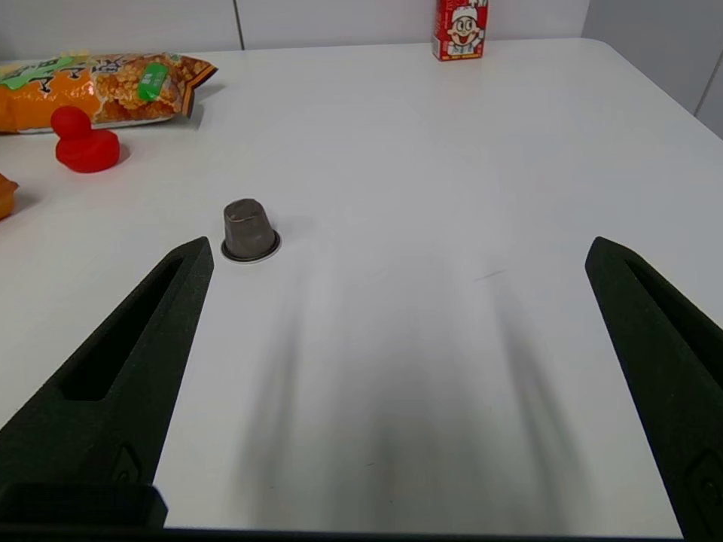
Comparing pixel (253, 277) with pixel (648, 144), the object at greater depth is pixel (648, 144).
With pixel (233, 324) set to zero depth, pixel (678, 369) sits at -16.2 cm.
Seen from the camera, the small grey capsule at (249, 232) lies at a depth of 28.2 cm.
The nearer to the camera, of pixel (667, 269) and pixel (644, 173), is pixel (667, 269).
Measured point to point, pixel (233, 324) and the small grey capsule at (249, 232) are 5.7 cm apart.
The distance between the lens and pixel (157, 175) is 36.7 cm.
